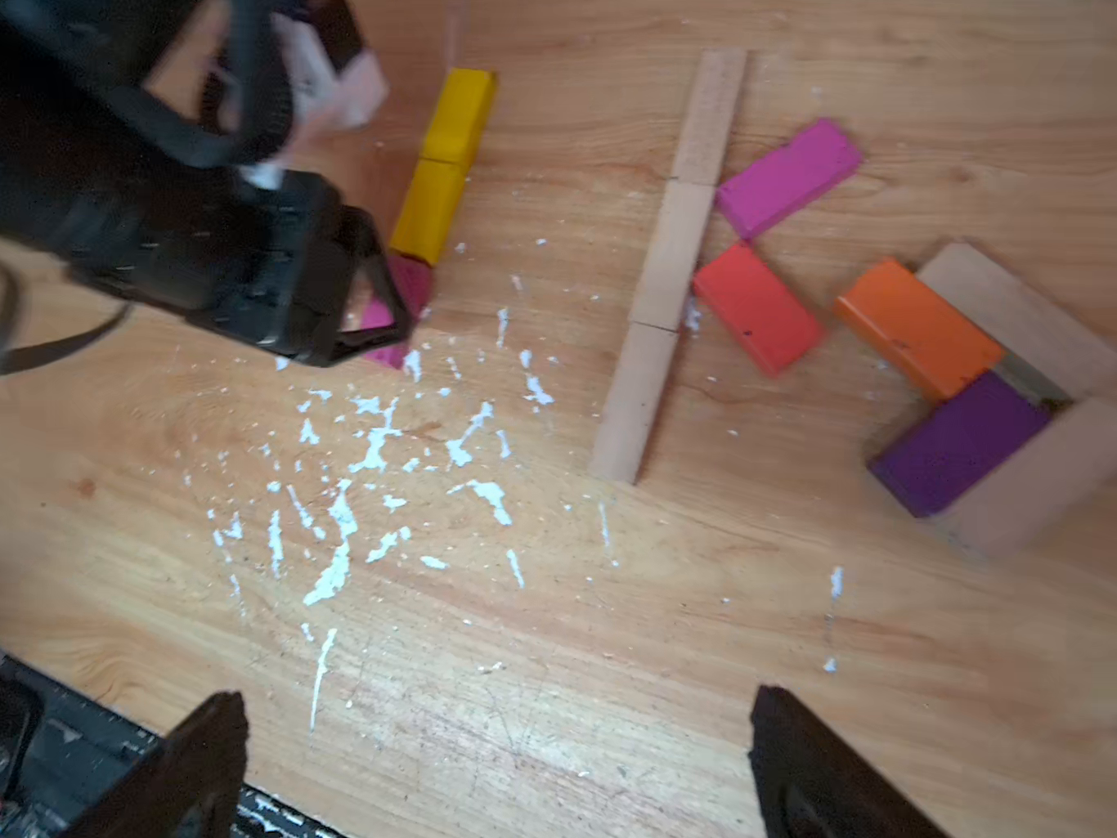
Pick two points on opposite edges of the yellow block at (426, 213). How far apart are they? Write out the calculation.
True span ≈ 5.8 cm
Edges: (412, 255), (444, 162)
Span in pixels = sqrt((444 - 412)^2 + (255 - 162)^2) = 98 px
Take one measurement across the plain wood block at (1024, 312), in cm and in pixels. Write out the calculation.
True span ≈ 2.5 cm
Edges: (1002, 343), (1039, 294)
Span in pixels = sqrt((1039 - 1002)^2 + (343 - 294)^2) = 61 px
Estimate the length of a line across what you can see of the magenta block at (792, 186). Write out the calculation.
True span ≈ 3.1 cm
Edges: (771, 153), (805, 205)
Span in pixels = sqrt((805 - 771)^2 + (205 - 153)^2) = 62 px
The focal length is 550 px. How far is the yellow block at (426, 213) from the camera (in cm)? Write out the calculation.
Depth = focal length * true span / span in pixels = 550 * 5.8 / 98 = 32.6 cm
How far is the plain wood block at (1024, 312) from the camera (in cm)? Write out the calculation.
Depth = focal length * true span / span in pixels = 550 * 2.5 / 61 = 22.5 cm
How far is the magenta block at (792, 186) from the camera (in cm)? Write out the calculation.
Depth = focal length * true span / span in pixels = 550 * 3.1 / 62 = 27.5 cm
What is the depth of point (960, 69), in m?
0.28
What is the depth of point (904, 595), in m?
0.24
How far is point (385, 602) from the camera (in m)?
0.31
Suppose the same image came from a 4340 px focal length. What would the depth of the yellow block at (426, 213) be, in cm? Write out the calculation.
Depth = focal length * true span / span in pixels = 4340 * 5.8 / 98 = 256.9 cm
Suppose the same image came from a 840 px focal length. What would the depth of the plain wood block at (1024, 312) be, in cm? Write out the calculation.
Depth = focal length * true span / span in pixels = 840 * 2.5 / 61 = 34.4 cm
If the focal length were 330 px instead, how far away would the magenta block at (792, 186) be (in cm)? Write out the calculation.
Depth = focal length * true span / span in pixels = 330 * 3.1 / 62 = 16.5 cm
